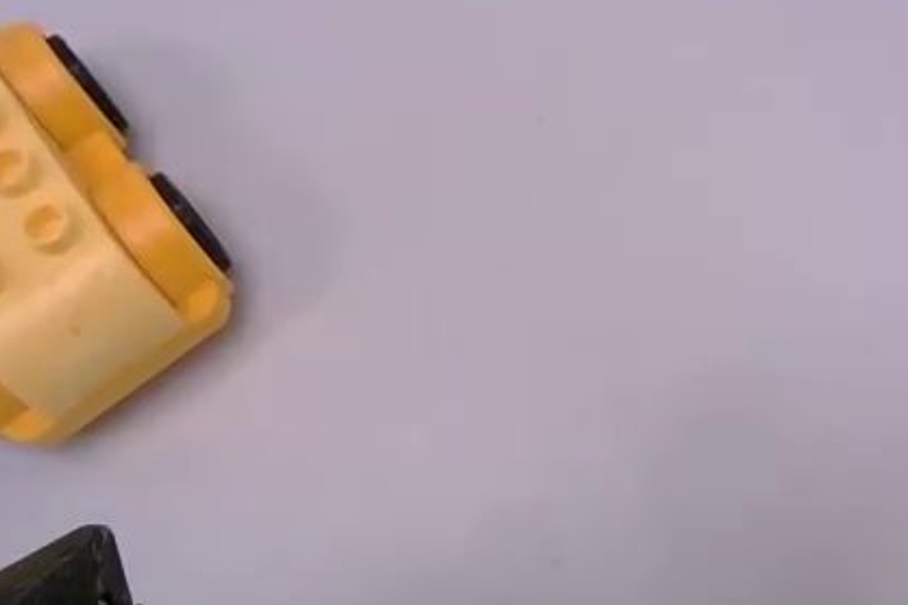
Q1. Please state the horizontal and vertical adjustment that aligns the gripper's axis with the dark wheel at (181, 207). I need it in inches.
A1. Approximately 3.0 inches to the left and 0.1 inches up.

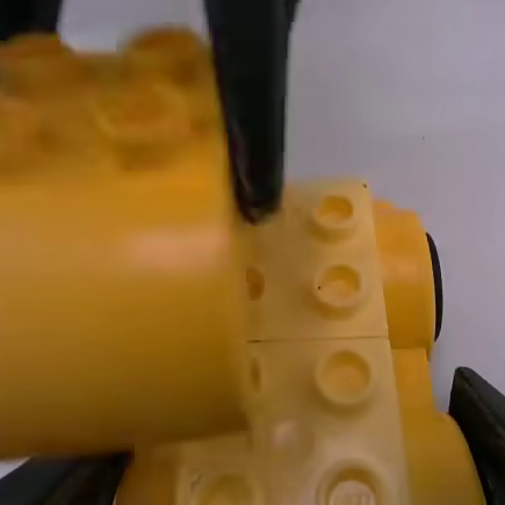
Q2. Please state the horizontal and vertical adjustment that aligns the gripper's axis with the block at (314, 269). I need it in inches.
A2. Approximately 0.0 inches to the right and 1.3 inches up.

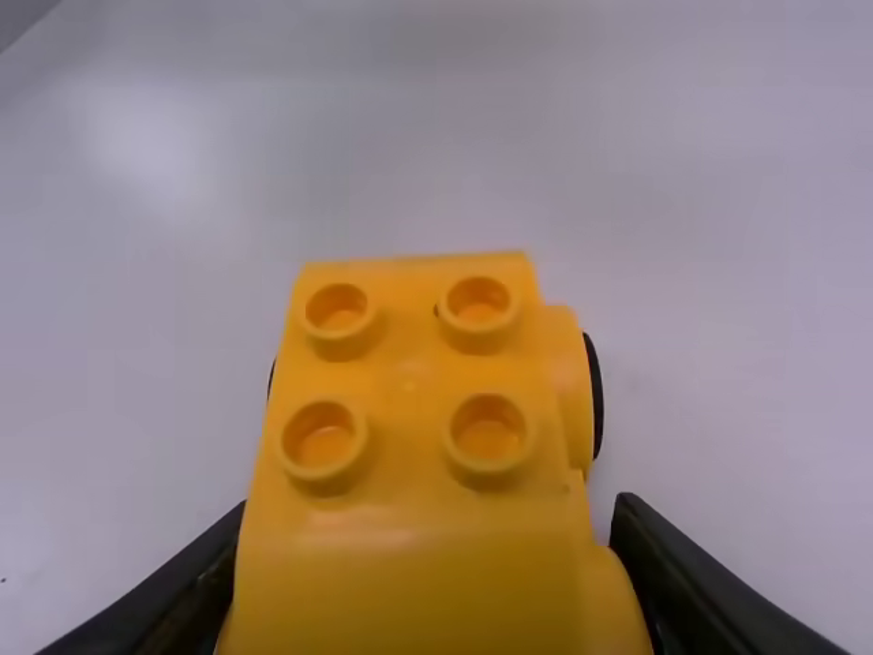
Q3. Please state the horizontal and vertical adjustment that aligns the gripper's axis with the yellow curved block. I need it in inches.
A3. Approximately 0.1 inches to the left and 1.3 inches up.

